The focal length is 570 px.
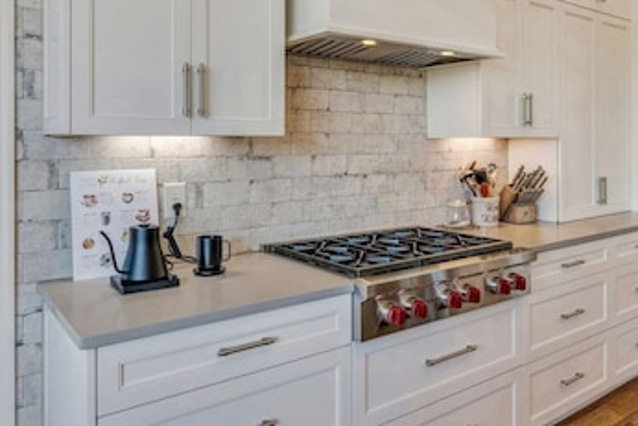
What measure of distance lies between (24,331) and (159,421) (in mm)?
706

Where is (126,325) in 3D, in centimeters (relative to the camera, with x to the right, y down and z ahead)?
(-49, 28, 156)

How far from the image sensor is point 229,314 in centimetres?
169

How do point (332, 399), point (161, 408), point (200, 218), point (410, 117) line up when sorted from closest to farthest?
point (161, 408) < point (332, 399) < point (200, 218) < point (410, 117)

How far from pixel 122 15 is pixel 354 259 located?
117cm

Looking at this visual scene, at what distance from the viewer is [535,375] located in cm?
259

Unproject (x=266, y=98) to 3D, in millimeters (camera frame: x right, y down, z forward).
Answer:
(-191, -427, 2089)

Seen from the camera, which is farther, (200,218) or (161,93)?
(200,218)

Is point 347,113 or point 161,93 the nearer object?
point 161,93

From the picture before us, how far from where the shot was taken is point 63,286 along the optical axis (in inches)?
78.1

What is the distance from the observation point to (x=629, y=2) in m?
3.49

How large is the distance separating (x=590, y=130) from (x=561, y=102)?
354 mm

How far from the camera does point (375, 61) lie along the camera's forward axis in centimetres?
271

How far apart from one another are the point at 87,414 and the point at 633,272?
109 inches

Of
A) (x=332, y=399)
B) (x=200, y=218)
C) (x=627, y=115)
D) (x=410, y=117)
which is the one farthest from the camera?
(x=627, y=115)

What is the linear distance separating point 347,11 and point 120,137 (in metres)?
0.95

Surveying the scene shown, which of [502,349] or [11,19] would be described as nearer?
[11,19]

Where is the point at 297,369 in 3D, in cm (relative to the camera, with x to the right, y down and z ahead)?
(-6, 47, 185)

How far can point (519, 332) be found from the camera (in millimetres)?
2468

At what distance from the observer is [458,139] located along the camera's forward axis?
310 centimetres

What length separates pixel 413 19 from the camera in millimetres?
2249

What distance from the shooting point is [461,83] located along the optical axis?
2.81 meters

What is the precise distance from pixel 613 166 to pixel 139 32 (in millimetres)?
2975
